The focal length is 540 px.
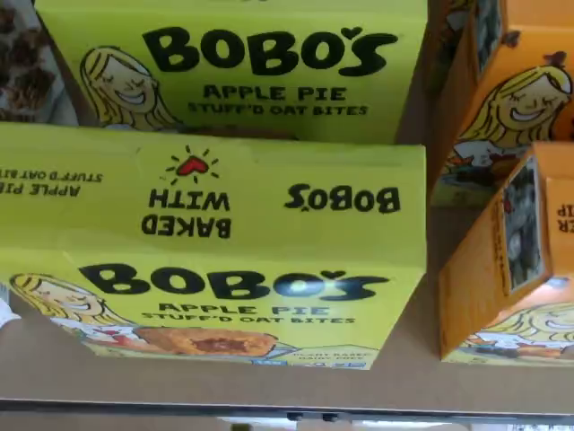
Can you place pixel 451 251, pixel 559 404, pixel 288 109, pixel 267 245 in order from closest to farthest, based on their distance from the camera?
1. pixel 267 245
2. pixel 288 109
3. pixel 559 404
4. pixel 451 251

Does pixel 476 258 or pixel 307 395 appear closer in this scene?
pixel 476 258

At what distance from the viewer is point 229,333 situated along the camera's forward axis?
0.243 metres

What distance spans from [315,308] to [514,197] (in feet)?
0.280

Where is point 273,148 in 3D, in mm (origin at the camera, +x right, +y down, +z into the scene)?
(-7, -26, 186)

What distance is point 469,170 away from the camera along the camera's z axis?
11.95 inches

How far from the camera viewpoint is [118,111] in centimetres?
27.1

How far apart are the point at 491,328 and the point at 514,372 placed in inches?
3.42

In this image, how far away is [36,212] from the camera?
0.584 feet

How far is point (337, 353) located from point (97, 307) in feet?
0.388

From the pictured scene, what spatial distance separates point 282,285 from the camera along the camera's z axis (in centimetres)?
18.8

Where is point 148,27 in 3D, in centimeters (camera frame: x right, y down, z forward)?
(-5.9, -8.0, 22.0)

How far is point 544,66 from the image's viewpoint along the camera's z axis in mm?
230

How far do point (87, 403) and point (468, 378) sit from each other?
0.215 metres

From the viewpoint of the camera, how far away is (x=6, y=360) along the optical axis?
0.312 meters

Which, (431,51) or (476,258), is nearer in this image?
(476,258)

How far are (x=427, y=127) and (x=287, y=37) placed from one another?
167mm

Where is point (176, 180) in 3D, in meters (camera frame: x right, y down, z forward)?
(-0.040, -0.015, 0.181)

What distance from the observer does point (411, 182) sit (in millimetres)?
179

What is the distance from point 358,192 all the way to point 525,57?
10.6 cm

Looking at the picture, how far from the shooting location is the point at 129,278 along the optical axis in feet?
0.615

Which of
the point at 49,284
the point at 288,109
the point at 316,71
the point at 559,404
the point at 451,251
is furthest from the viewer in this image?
the point at 451,251

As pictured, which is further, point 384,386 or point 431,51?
point 431,51
